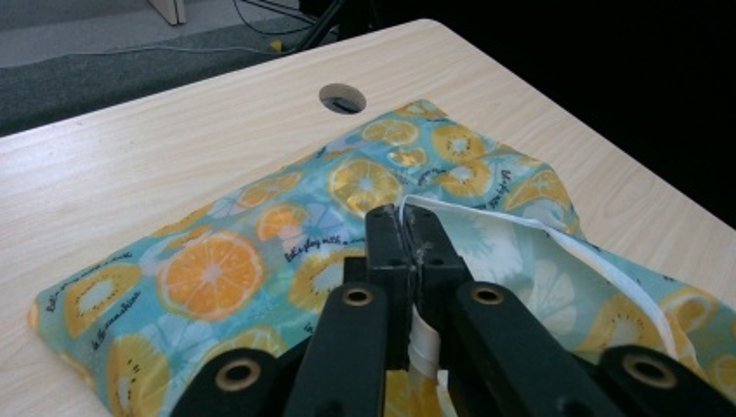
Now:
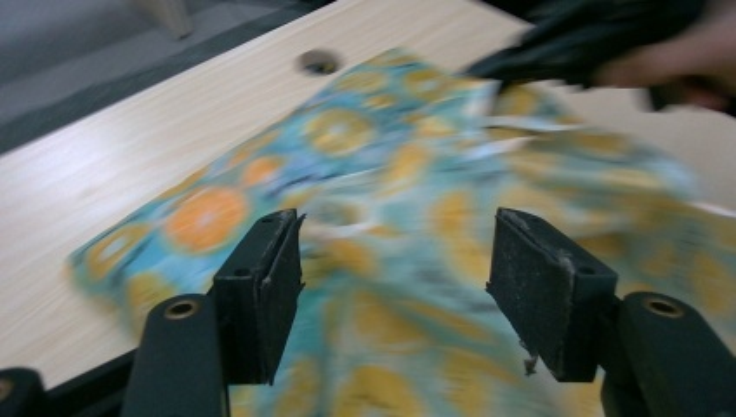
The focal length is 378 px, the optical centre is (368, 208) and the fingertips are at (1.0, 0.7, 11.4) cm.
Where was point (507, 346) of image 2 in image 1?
out of view
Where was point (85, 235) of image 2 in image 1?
[57, 265]
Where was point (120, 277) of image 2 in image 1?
[105, 334]
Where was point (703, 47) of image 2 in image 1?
out of view
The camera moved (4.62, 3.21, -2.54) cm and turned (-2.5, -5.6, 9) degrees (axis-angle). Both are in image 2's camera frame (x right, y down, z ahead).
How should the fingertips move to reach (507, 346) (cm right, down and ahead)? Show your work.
Match in image 1: out of view, so can't triangulate
Depth by eye ≈ 19.6 cm
Right of the camera = (x - centre x) · depth / focal length = (507 - 368) · 19.6 / 378 = 7.2 cm
Down from the camera = (y - centre y) · depth / focal length = (346 - 208) · 19.6 / 378 = 7.2 cm
Offset = (right, down, depth) - fingertips = (7.2, 7.2, 19.6) - (1.0, 0.7, 11.4) = (6.2, 6.5, 8.2) cm
Is that point where the fingertips would close? no
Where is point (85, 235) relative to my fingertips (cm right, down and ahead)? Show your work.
Match in image 1: (57, 265)
Lens distortion: small
With the camera's turn undone = (57, 265) rotated by (2.5, 5.6, -9) degrees = (127, 286)
Disparity in y = 286 - 235 = 51 px
Pixels from centre = 286 - 208 = 78 px
Depth = (focal length · move down - pixels from centre · move ahead) / disparity = (378 · 3.21 - 78 · (-2.54)) / 51 = (1213.38 - (-198.12)) / 51 = 1411.5 / 51 = 27.7 cm
Right of the camera ≈ -21.0 cm
Down from the camera ≈ 2.0 cm
Offset = (right, down, depth) - fingertips = (-21.0, 2.0, 27.7) - (1.0, 0.7, 11.4) = (-22.0, 1.3, 16.3) cm
Is that point where the fingertips would close? no
